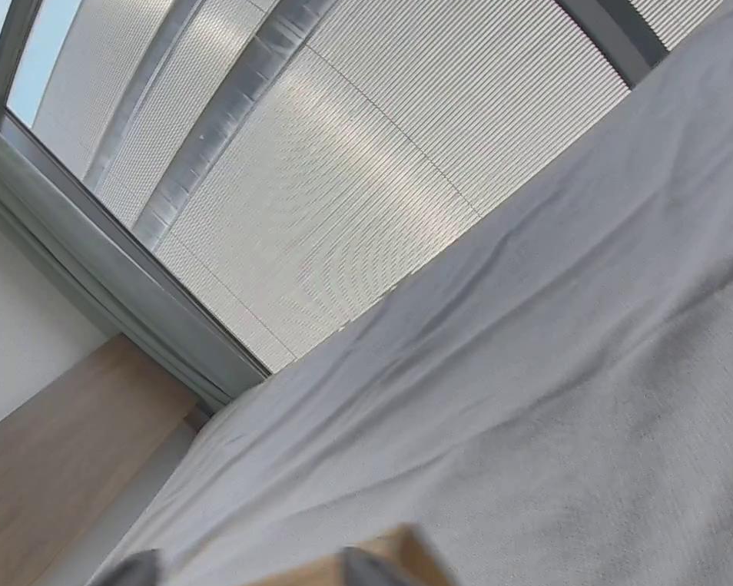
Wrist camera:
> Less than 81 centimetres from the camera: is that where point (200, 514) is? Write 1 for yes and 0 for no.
1
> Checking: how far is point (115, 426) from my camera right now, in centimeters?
roughly 100.2 centimetres
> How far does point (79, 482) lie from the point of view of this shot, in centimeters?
roughly 81.3 centimetres
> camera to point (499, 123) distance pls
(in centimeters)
roughly 97.1 centimetres
